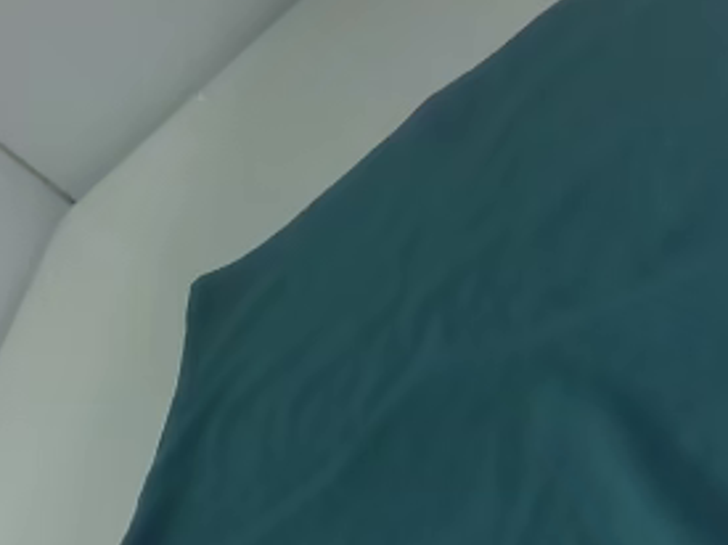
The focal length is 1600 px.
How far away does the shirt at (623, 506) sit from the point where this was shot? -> ~0.468 m
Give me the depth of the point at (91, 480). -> ~0.863 m
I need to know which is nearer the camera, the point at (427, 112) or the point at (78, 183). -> The point at (427, 112)
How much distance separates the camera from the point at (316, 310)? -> ~0.748 m
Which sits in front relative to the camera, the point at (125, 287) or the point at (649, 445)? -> The point at (649, 445)
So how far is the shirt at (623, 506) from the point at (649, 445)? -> ~0.021 m
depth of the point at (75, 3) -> ~1.159 m
